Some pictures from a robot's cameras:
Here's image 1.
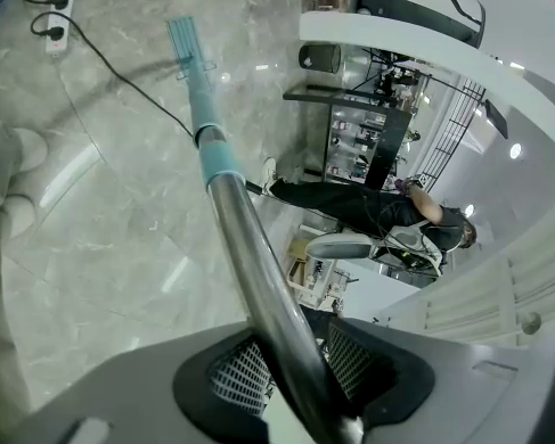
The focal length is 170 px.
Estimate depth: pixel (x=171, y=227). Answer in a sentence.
The distance between the camera and pixel (x=171, y=227) comes out to 0.7m.

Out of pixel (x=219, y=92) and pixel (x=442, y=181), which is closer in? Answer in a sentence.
When pixel (x=219, y=92) and pixel (x=442, y=181) are compared by distance to the camera, the closer is pixel (x=219, y=92).

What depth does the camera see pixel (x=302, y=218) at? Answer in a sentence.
By my estimate, pixel (x=302, y=218) is 2.7m from the camera.

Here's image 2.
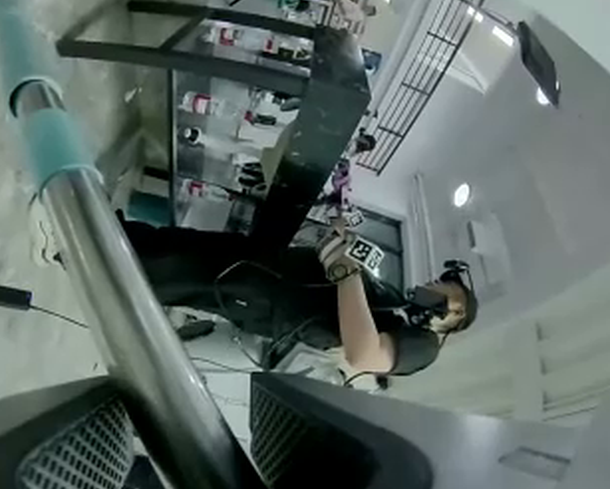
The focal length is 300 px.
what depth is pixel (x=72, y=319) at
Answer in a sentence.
From where the picture was taken, pixel (x=72, y=319) is about 1.2m away.

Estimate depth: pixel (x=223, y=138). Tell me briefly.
In camera coordinates, pixel (x=223, y=138) has a depth of 1.1m.

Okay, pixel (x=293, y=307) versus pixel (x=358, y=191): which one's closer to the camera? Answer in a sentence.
Of pixel (x=293, y=307) and pixel (x=358, y=191), the lower depth value goes to pixel (x=293, y=307).

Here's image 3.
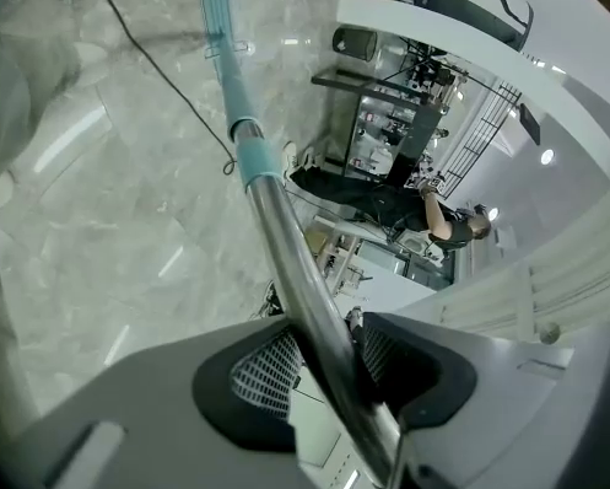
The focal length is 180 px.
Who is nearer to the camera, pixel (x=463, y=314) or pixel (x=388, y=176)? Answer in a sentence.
In the comparison between pixel (x=463, y=314) and pixel (x=388, y=176), the closer to the camera is pixel (x=388, y=176).

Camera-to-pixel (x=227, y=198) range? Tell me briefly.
The depth of pixel (x=227, y=198) is 0.9m.

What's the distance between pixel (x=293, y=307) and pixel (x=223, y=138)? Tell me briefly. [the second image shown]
The distance of pixel (x=293, y=307) from pixel (x=223, y=138) is about 0.7m.

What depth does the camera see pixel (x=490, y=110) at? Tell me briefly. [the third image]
The camera sees pixel (x=490, y=110) at a depth of 3.3m.

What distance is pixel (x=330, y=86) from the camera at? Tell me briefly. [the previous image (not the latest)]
The picture puts pixel (x=330, y=86) at a depth of 0.7m.

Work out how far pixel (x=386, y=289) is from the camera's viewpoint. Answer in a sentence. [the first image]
The distance between the camera and pixel (x=386, y=289) comes out to 3.9m.

